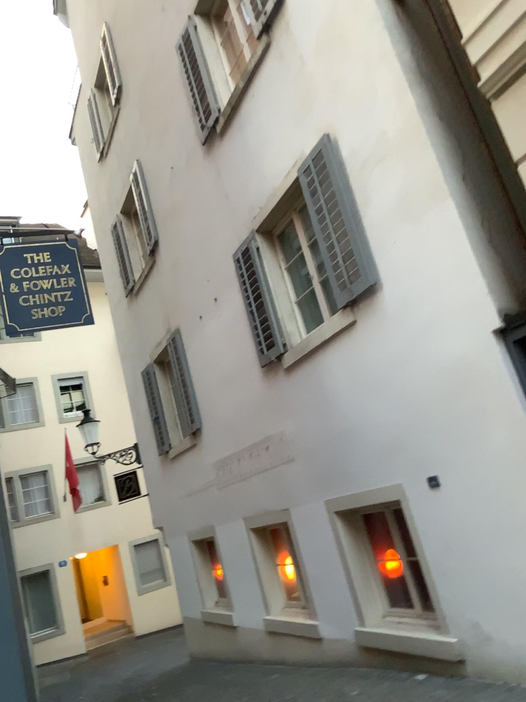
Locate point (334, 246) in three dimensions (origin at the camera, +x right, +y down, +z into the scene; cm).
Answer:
(62, -82, 495)

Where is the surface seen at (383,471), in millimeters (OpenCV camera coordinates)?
(1003, 1053, 4777)

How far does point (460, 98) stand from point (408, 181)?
0.79 meters

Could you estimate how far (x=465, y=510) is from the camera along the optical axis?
405 centimetres

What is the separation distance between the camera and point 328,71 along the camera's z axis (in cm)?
481

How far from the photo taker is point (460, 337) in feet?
12.9

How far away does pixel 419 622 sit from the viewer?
15.5ft

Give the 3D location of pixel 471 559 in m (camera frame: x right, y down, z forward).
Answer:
(1.46, 1.50, 4.05)

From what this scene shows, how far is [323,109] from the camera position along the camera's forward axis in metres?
4.92

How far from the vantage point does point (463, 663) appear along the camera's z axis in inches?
166

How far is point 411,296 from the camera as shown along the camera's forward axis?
4.30m

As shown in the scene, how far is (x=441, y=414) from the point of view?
4.16m

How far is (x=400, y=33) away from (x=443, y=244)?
1688 millimetres

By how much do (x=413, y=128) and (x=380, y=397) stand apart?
6.70ft

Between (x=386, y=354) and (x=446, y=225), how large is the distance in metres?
1.14

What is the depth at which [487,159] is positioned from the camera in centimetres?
409
